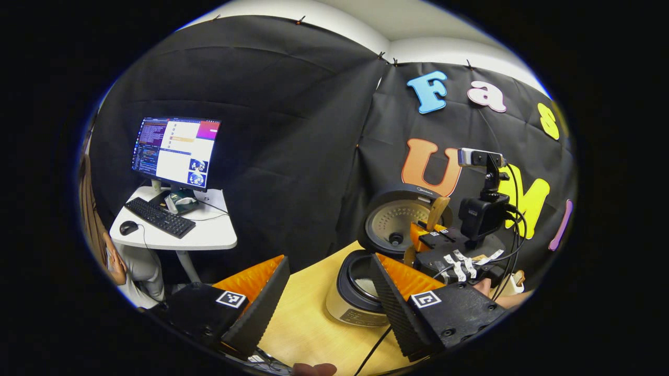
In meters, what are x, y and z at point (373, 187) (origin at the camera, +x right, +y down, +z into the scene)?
(0.205, -0.016, 0.824)

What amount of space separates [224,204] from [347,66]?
102.5cm

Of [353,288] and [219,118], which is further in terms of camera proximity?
[219,118]

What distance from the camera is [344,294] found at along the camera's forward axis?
262 mm

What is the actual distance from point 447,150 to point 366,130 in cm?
45.1

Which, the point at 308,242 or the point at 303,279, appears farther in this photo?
the point at 308,242

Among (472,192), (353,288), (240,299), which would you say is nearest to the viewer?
(240,299)

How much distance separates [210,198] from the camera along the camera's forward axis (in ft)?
1.941

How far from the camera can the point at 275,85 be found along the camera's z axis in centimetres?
58.0

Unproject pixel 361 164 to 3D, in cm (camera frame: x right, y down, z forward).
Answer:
(15.0, -15.9, 87.7)

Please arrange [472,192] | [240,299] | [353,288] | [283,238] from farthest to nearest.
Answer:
1. [283,238]
2. [472,192]
3. [353,288]
4. [240,299]

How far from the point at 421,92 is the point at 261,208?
113.2 cm

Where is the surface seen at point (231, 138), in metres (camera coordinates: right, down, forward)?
(-0.456, -0.264, 0.607)

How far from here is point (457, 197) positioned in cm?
55.4

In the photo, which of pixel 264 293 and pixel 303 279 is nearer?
pixel 264 293

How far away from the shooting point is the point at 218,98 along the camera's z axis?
0.472 meters

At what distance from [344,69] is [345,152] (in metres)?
0.562

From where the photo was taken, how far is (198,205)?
19.87 inches

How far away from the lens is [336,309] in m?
0.269

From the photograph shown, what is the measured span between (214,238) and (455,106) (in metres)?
1.186

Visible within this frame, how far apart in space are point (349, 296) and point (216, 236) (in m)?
0.431

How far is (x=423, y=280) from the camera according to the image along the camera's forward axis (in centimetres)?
8.7

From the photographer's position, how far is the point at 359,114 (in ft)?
2.710
